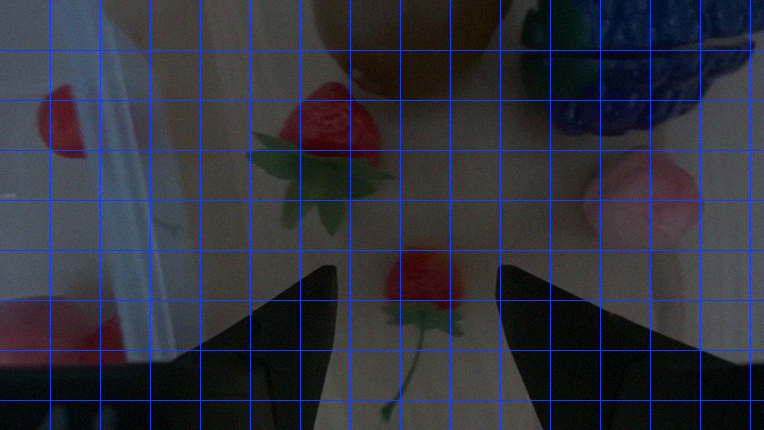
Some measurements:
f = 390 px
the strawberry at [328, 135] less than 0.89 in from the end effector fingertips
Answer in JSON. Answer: {"value": false}
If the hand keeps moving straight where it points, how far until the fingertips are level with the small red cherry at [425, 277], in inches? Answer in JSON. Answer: {"value_in": 0.4}
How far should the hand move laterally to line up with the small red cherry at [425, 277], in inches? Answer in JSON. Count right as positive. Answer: {"right_in": 0.1}
